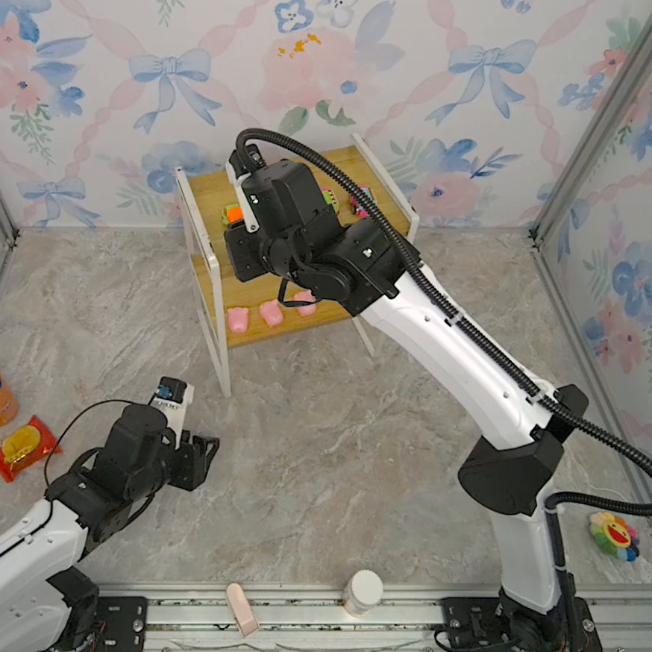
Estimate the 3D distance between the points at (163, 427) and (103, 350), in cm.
41.2
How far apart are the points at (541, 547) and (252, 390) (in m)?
0.509
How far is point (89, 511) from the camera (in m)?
0.600
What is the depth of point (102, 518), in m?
0.607
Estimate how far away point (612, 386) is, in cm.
104.7
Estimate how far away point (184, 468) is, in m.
0.752
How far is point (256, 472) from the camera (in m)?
0.894
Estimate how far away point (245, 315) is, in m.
0.866
